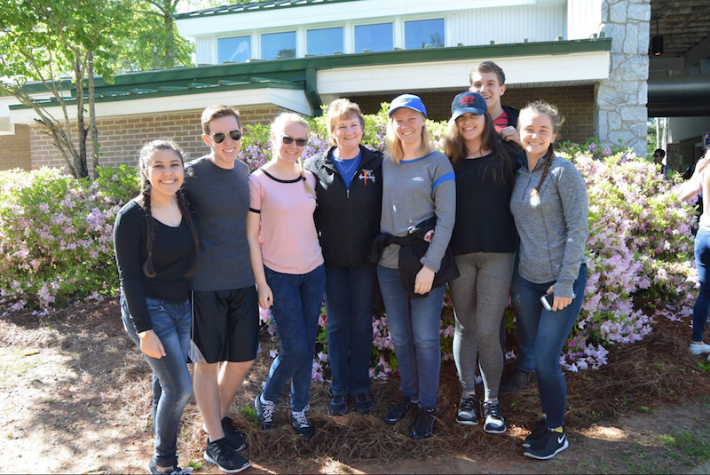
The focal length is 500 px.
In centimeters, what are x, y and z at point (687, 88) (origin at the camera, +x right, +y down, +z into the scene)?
(803, -360, 1210)

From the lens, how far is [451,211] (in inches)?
116

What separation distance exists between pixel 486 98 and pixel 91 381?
12.8 feet

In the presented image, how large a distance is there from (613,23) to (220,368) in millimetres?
8559

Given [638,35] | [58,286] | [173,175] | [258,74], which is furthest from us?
[258,74]

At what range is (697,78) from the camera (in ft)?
40.4

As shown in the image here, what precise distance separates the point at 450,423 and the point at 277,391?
1.15m

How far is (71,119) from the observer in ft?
30.0

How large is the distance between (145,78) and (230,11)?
4.88 meters

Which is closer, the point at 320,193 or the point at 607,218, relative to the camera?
the point at 320,193

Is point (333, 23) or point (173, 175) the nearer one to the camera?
point (173, 175)

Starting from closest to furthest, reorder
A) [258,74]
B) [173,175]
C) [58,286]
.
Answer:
[173,175]
[58,286]
[258,74]

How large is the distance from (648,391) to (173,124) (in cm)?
794

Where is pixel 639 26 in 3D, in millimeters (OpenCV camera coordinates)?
(4719, -3504, 8312)

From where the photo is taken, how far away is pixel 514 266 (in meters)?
3.17

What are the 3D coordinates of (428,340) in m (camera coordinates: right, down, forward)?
(0.45, 0.63, 3.07)

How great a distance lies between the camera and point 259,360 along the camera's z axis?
172 inches

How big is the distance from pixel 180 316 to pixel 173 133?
22.3ft

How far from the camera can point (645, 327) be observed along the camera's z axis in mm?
4480

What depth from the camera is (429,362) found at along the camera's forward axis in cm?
311

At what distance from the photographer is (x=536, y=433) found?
3025 mm

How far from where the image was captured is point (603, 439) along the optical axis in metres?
3.16

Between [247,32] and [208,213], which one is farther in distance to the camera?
[247,32]
